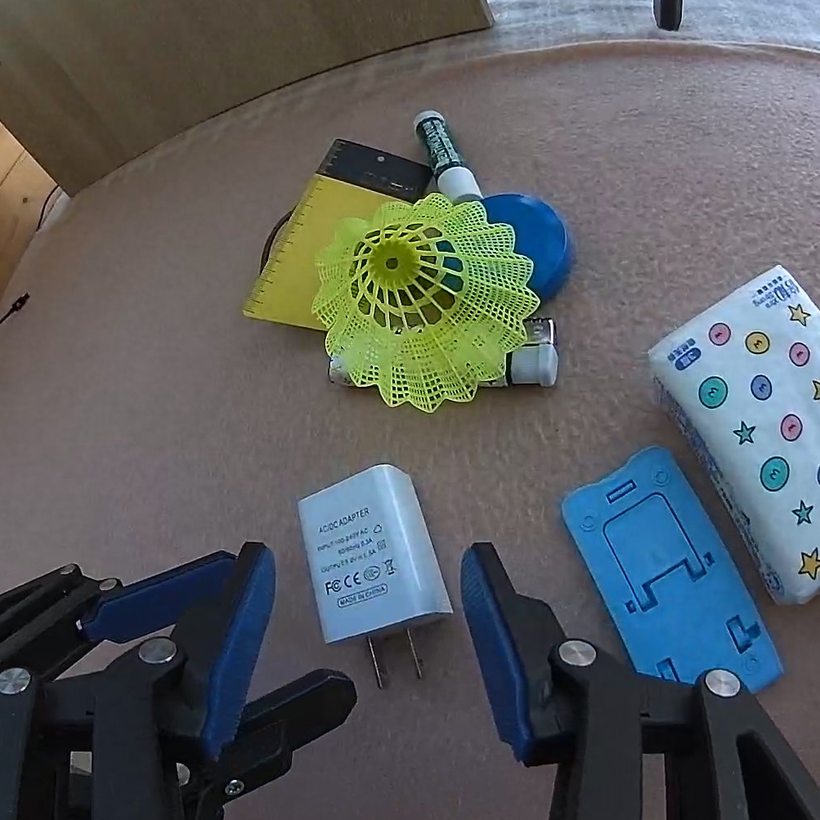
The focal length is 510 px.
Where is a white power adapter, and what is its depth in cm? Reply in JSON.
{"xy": [372, 553], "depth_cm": 13.9}
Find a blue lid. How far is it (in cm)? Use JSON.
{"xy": [535, 239], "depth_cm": 15.9}
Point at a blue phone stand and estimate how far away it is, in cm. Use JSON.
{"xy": [666, 566], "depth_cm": 11.3}
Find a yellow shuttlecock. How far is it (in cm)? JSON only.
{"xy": [421, 300], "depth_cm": 17.4}
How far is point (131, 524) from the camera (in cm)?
23.2
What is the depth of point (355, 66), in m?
0.292
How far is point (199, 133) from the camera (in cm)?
37.6
